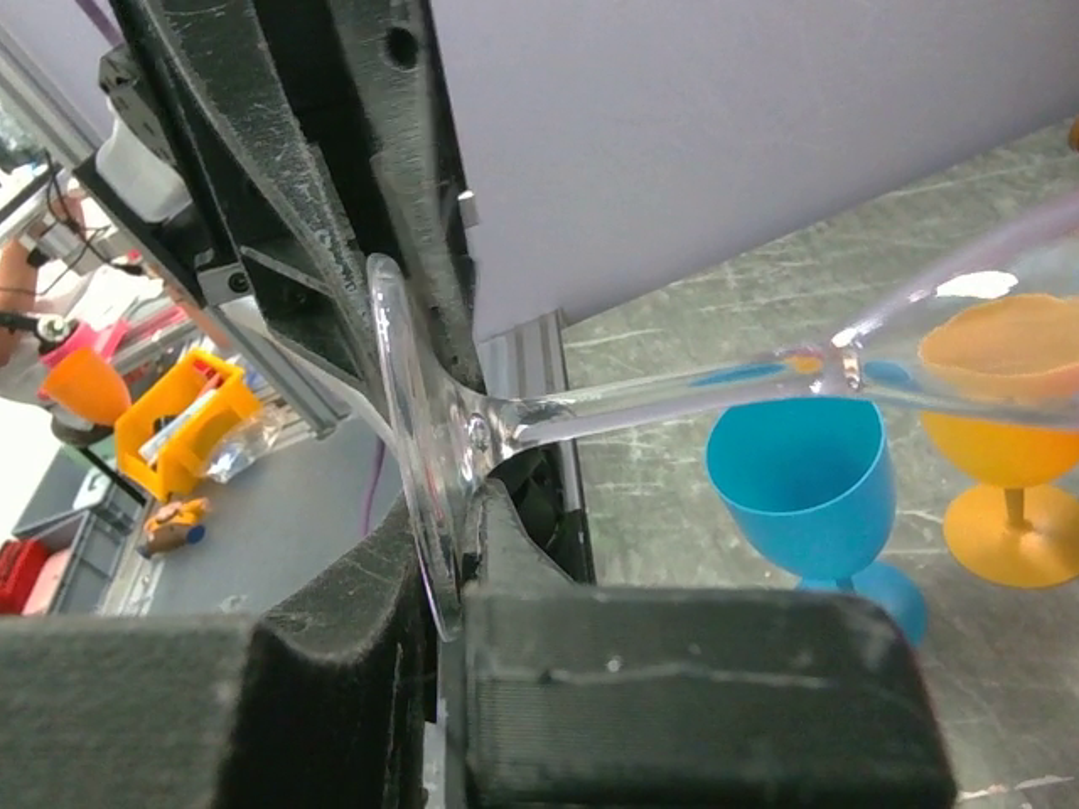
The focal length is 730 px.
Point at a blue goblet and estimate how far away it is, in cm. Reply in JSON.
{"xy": [798, 455], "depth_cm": 38.6}
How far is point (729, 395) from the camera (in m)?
0.134
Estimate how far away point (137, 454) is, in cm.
91.7
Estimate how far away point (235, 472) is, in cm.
88.4
